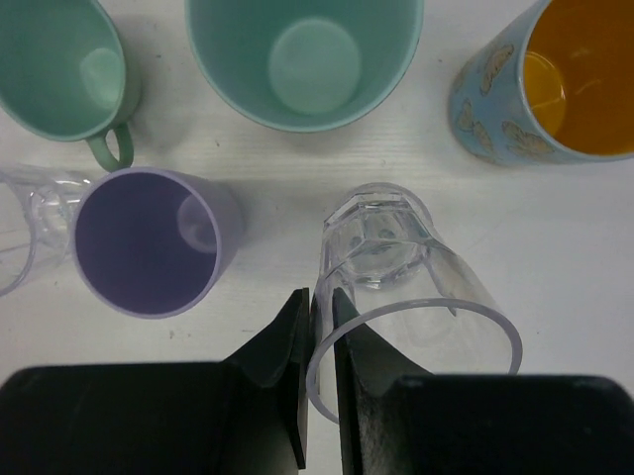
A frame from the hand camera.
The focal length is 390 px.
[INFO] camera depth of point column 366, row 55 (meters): 0.252
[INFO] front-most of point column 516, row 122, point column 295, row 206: point column 516, row 122
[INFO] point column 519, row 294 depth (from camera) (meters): 0.302
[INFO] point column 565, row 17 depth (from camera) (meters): 0.204
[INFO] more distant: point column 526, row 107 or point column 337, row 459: point column 337, row 459
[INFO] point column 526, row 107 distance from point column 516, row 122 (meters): 0.013
